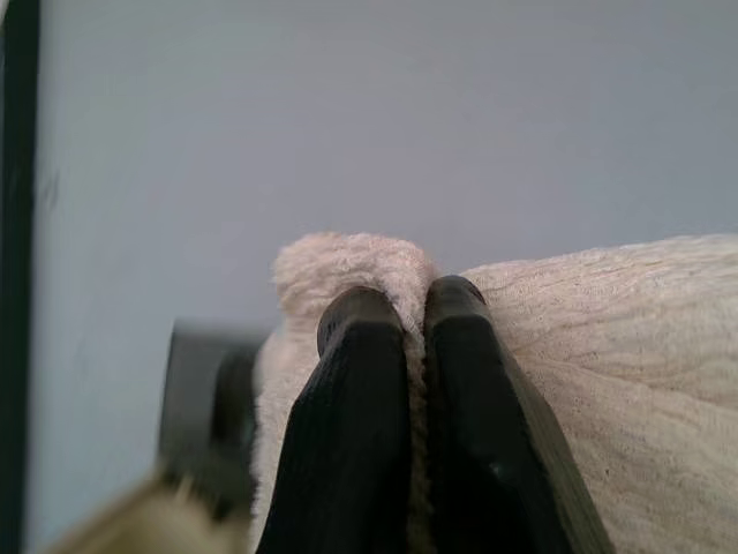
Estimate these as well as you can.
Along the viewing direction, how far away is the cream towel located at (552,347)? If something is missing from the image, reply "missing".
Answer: about 9.5 cm
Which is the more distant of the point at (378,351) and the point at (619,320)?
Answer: the point at (619,320)
